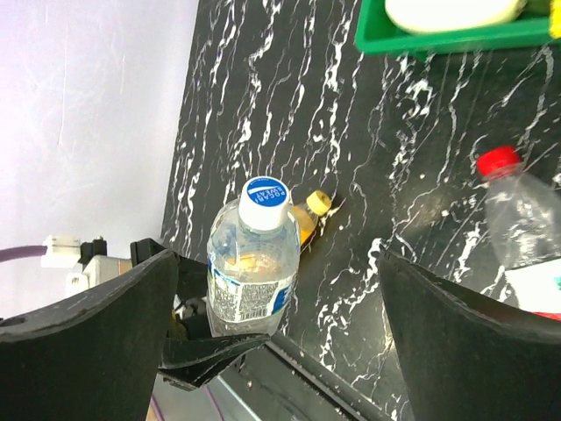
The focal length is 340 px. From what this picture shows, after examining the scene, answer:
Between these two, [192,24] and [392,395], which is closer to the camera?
[392,395]

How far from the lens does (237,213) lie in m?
0.223

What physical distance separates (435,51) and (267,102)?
0.273 meters

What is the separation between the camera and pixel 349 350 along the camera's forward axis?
45.8cm

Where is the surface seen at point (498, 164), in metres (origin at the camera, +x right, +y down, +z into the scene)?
(0.197, -0.046, 0.313)

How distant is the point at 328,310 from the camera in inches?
18.93

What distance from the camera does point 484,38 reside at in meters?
0.293

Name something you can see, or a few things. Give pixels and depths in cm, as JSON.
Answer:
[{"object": "blue cap", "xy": [265, 197], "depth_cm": 20.5}]

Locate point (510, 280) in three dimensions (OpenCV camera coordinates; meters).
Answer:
(0.214, 0.062, 0.321)

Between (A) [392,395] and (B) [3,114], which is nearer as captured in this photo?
(A) [392,395]

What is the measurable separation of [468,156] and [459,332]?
32.8 cm

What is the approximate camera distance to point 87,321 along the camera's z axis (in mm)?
79

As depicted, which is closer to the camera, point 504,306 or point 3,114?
point 504,306

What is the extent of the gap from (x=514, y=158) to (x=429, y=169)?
89 mm

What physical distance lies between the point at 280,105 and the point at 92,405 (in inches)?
20.17

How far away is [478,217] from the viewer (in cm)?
35.1

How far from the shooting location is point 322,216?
1.601 feet

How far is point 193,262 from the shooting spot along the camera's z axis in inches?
12.66
